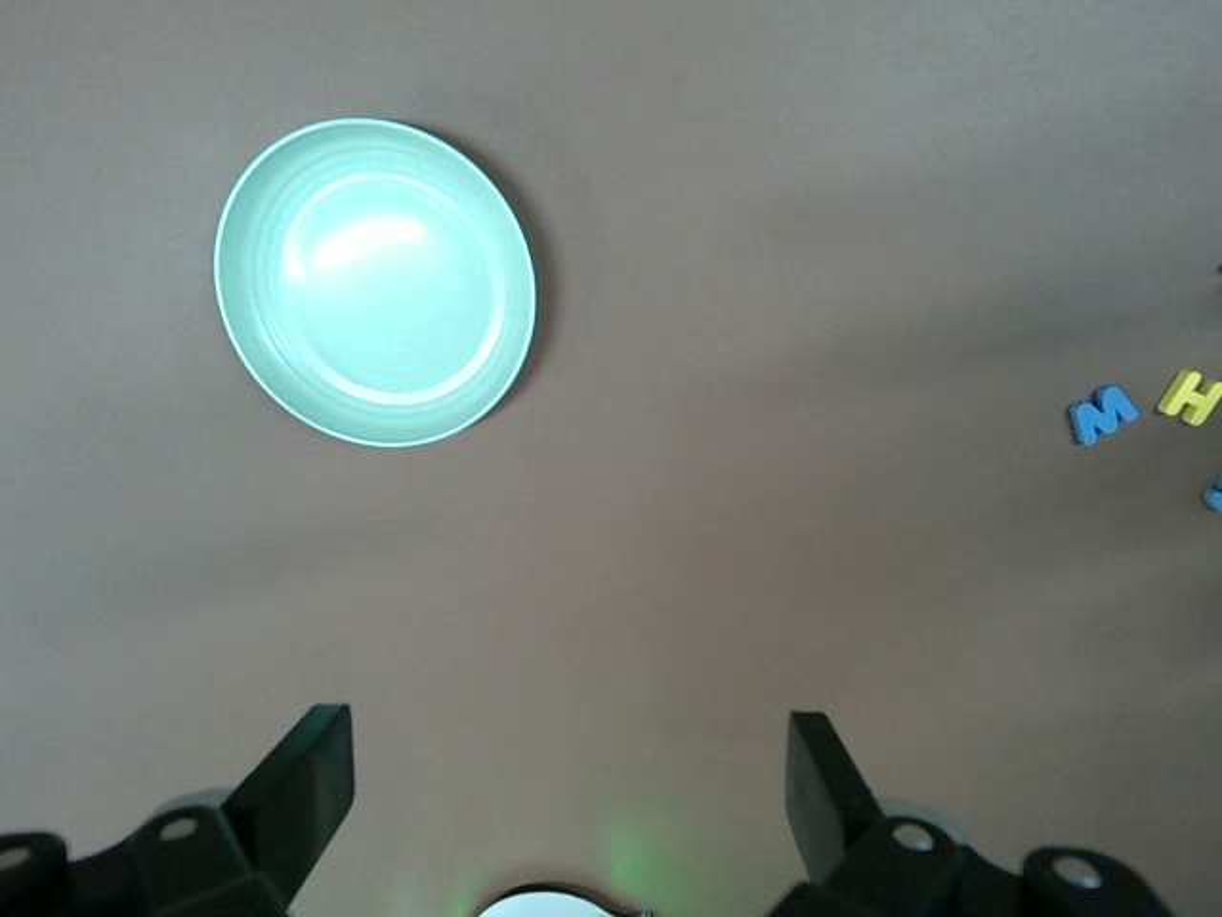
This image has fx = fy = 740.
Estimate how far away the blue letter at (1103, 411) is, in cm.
47.0
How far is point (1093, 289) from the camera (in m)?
0.480
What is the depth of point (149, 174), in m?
0.458
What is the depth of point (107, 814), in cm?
63.9
